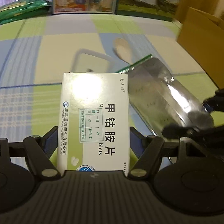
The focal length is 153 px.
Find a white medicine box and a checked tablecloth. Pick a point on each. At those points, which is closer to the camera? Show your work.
White medicine box: at (95, 116), depth ≈ 14.4 cm
Checked tablecloth: at (13, 59), depth ≈ 28.6 cm
Comparison: 14.4 < 28.6
Closer to the camera: white medicine box
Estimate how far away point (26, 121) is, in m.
0.203
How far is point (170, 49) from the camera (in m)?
0.384
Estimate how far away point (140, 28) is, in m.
0.447
